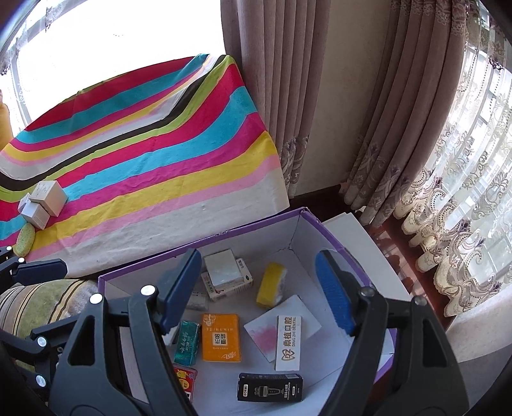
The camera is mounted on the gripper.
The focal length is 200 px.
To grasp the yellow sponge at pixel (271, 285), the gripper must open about 1 in.
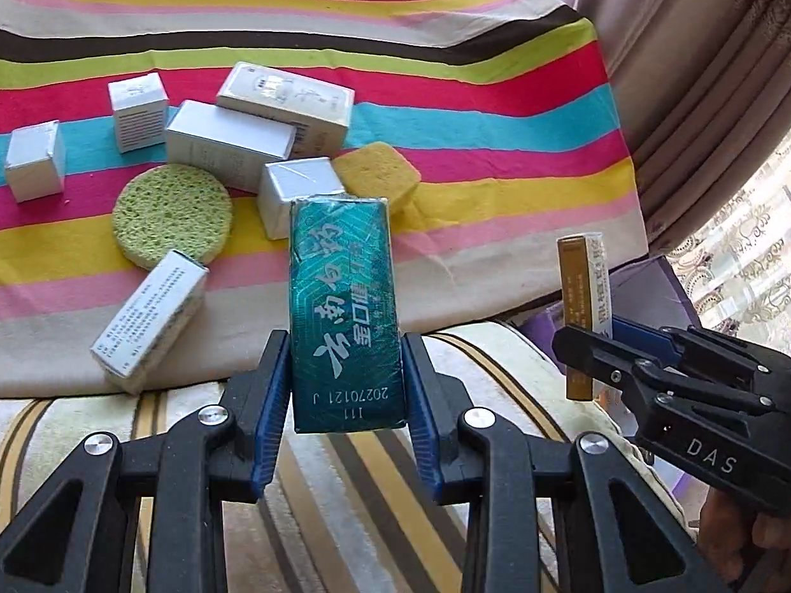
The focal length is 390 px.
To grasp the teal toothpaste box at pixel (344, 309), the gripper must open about 1 in.
